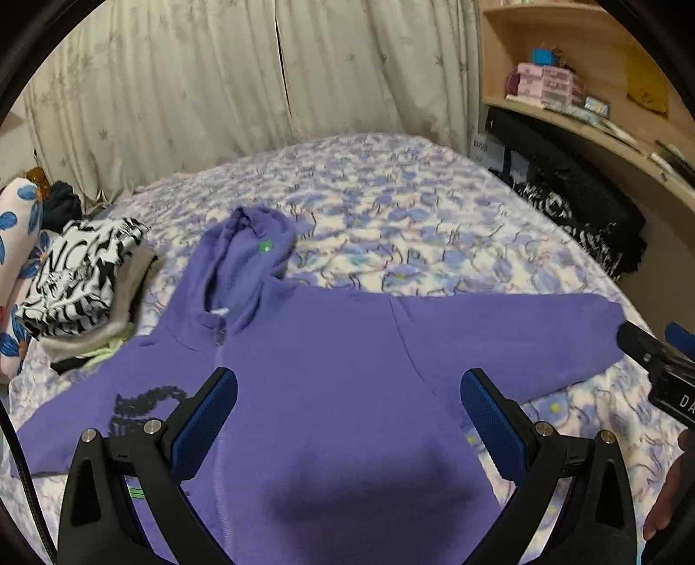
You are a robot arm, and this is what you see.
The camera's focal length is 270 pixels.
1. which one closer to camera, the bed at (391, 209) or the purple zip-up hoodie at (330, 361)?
purple zip-up hoodie
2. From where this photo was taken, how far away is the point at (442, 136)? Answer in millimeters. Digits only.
988
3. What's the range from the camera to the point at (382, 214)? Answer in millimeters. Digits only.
534
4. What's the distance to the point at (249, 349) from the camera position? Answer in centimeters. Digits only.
31.6
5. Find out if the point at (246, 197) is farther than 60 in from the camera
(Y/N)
N
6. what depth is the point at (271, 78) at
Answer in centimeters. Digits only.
84.6
